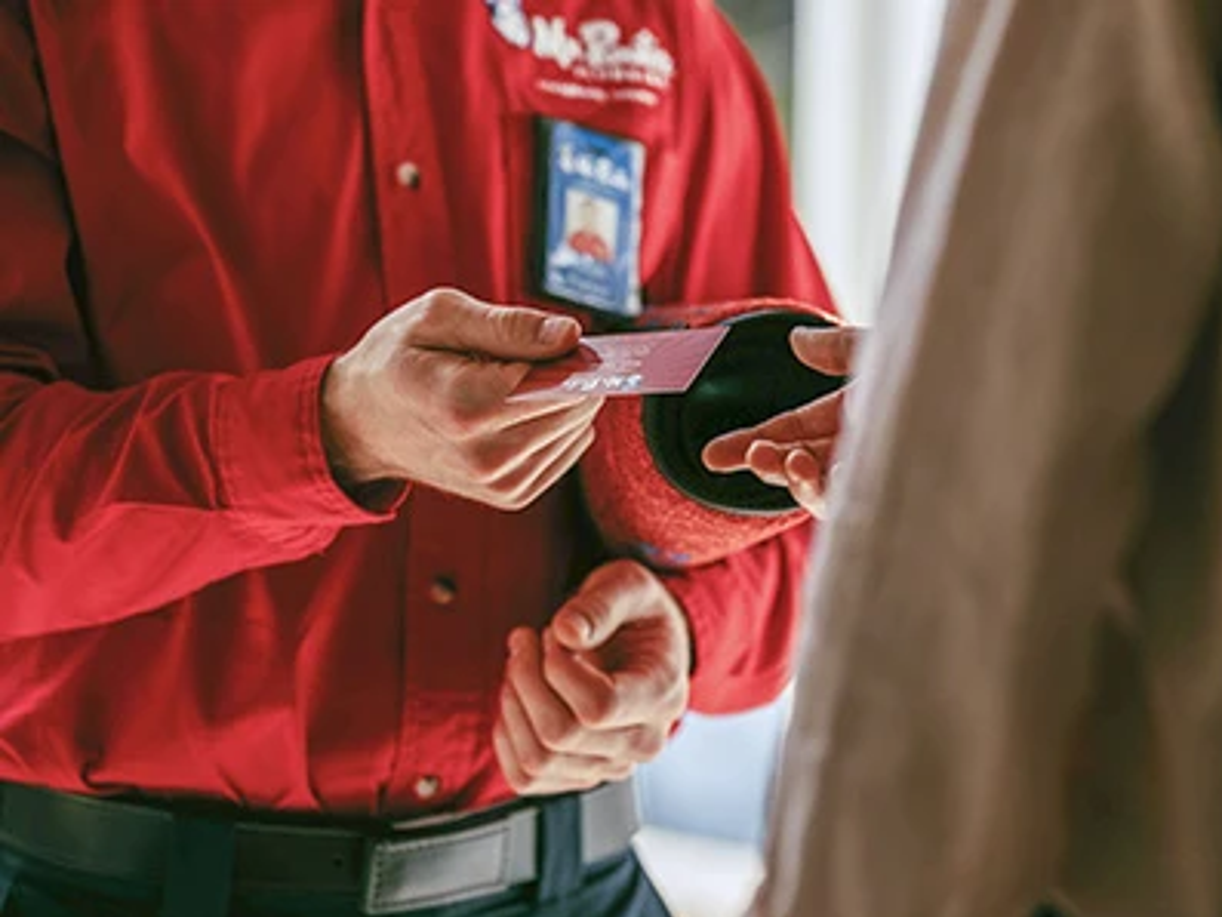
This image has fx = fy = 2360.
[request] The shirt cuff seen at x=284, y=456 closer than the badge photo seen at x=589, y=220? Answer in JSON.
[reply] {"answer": true}
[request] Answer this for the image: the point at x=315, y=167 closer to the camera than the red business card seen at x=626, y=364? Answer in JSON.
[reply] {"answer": false}
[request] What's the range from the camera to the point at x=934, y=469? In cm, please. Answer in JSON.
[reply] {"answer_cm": 72.8}
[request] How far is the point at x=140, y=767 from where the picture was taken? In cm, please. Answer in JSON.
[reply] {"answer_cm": 108.1}
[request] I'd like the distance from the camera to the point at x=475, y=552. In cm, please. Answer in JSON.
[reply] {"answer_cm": 115.1}
